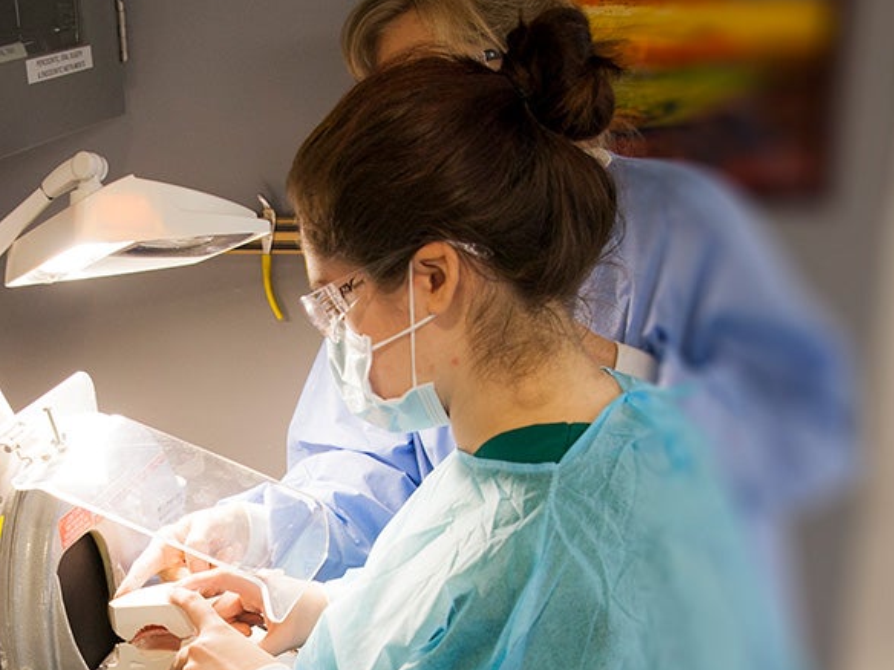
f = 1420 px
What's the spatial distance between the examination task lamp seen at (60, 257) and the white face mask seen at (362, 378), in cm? Straight line: 23.9 centimetres.
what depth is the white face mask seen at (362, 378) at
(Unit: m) Estimated at 1.085 metres.
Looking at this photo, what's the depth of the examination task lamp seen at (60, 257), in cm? That's 102.7 centimetres.
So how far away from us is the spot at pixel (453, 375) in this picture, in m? I'd say 1.063 metres.
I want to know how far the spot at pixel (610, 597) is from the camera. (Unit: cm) It's roughly 91.1 centimetres from the lens.
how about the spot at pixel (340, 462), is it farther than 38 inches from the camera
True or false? true
